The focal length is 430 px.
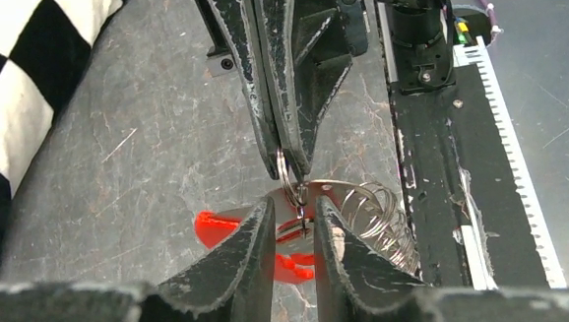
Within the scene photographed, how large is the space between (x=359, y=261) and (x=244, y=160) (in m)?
0.466

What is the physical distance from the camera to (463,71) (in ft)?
1.738

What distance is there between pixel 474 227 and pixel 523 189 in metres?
0.067

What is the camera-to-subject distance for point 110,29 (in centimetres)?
80.1

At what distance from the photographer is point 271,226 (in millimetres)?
125

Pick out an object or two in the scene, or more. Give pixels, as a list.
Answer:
- silver rings (374, 210)
- red fob (219, 227)

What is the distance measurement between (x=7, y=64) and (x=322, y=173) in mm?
446

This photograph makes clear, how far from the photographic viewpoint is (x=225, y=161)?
559 millimetres

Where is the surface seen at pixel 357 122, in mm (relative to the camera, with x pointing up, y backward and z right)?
(49, -534, 93)

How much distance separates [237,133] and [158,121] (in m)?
0.133

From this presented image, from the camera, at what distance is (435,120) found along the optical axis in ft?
1.652

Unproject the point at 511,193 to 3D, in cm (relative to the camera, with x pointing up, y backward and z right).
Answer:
(-3.4, -43.2, 23.5)

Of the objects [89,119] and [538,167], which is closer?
[538,167]

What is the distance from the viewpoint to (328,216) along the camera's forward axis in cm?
12.3

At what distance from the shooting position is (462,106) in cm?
50.2

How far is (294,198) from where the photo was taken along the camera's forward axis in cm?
14.6

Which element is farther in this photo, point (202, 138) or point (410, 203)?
point (202, 138)
